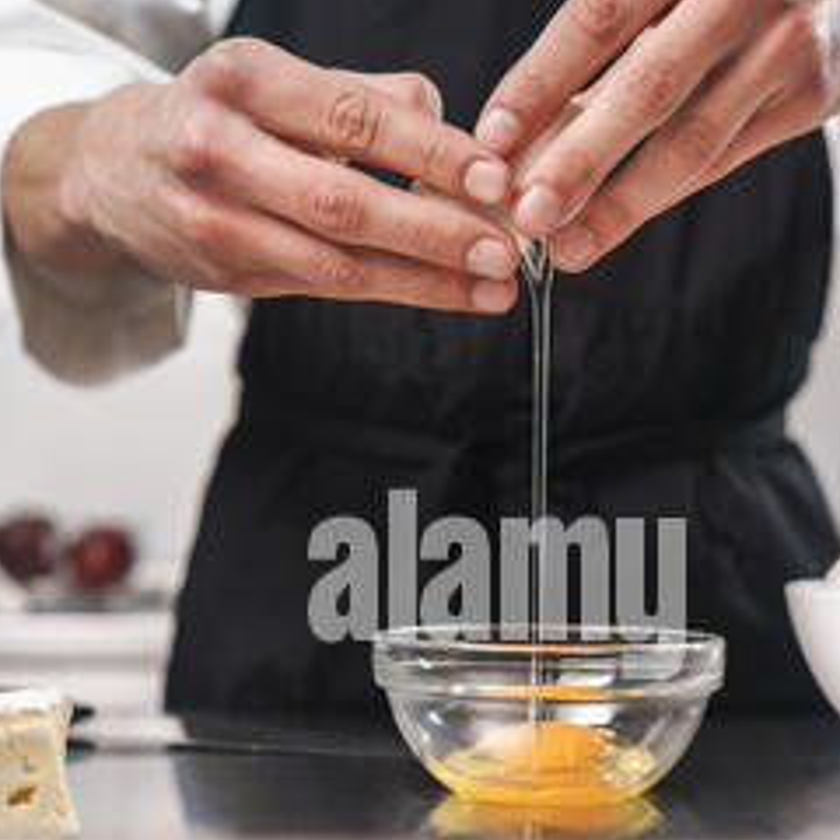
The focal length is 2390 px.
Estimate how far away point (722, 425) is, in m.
1.344
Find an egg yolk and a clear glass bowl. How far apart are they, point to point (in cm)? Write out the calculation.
Egg yolk: at (544, 747), depth ≈ 94.8 cm
Clear glass bowl: at (547, 708), depth ≈ 95.0 cm
Gap across the image ≈ 1.5 cm
Depth gap = 95.0 − 94.8 = 0.2 cm
Total distance = √(gap across the image² + depth gap²) = √(1.5² + 0.2²) = 1.5 cm
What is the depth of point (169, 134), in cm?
104.0
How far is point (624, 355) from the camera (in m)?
1.317
